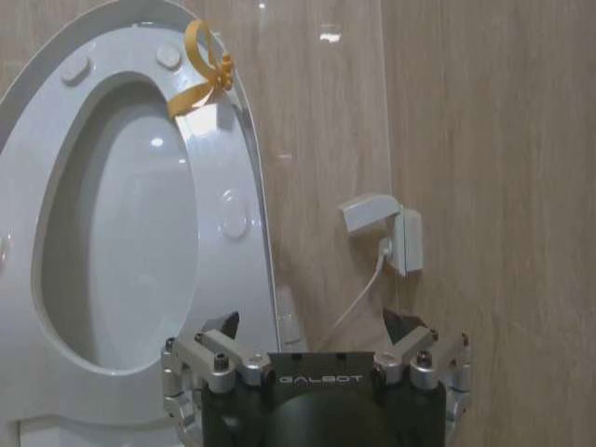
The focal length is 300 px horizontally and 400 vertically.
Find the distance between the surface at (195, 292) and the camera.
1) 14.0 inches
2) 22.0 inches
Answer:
1) 14.0 inches
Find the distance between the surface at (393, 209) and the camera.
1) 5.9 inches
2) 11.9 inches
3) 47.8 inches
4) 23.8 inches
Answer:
4) 23.8 inches
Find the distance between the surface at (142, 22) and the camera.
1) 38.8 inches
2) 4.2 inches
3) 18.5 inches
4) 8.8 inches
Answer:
3) 18.5 inches
